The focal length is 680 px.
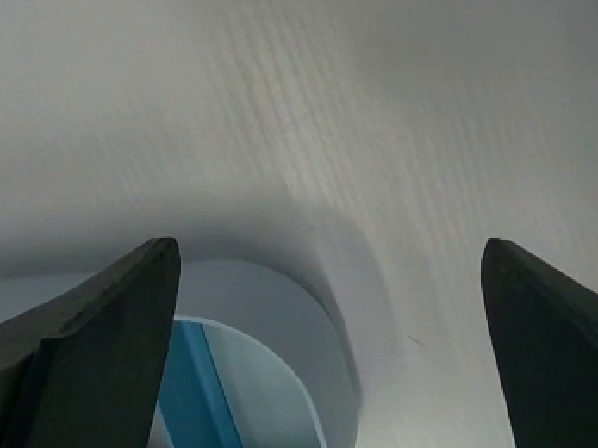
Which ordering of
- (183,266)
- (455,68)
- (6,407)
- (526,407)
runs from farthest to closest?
(183,266) > (455,68) > (526,407) > (6,407)

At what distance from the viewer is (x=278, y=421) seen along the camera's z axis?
0.270 m

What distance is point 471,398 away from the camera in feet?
0.790

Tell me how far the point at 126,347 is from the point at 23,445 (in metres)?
0.036

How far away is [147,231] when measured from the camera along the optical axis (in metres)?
0.249

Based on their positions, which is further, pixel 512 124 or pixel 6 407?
pixel 512 124

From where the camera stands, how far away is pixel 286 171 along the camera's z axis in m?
0.221

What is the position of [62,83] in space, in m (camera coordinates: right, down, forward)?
(-0.080, -0.048, 0.231)

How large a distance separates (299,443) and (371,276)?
0.273 ft

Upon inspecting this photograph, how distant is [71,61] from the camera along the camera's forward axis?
0.740ft

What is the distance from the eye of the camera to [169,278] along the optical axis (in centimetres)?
14.5

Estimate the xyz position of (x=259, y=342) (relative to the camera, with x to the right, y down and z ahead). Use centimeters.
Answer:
(-1.1, 3.5, 20.5)

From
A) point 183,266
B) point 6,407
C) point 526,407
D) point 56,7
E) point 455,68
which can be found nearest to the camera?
point 6,407

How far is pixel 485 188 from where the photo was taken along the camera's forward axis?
0.668 feet

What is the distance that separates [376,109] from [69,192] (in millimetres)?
120

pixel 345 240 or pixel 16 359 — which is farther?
pixel 345 240

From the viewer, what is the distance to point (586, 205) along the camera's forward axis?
0.645 feet

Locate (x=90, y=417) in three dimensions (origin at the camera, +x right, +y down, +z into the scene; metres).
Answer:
(-0.030, 0.028, 0.101)

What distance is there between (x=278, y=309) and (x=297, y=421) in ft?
0.222

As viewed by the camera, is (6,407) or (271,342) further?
(271,342)

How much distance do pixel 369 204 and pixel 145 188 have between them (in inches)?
3.16

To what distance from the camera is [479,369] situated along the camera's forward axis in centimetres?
23.4

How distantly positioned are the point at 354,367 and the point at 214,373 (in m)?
0.055
